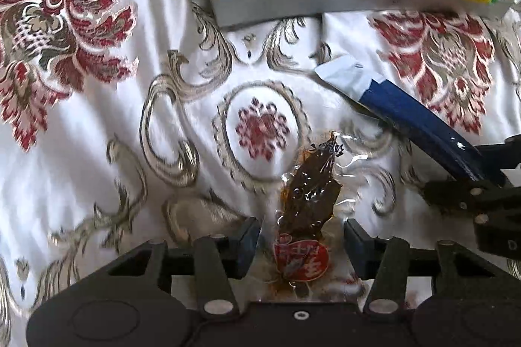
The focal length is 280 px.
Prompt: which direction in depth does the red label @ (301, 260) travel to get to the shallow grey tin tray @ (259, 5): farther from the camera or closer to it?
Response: farther

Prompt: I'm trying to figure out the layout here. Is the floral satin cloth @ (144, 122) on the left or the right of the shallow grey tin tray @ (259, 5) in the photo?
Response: left

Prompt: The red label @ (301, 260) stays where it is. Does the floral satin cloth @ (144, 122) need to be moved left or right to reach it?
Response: right

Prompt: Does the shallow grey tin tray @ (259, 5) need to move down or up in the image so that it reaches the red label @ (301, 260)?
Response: down

